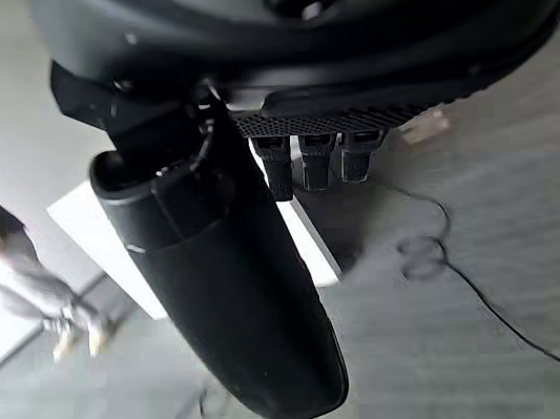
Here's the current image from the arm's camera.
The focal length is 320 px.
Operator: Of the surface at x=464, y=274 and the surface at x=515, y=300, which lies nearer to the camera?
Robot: the surface at x=515, y=300
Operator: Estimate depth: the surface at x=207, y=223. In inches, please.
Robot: roughly 2.5 in
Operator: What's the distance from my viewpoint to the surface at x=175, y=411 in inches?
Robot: roughly 43.7 in
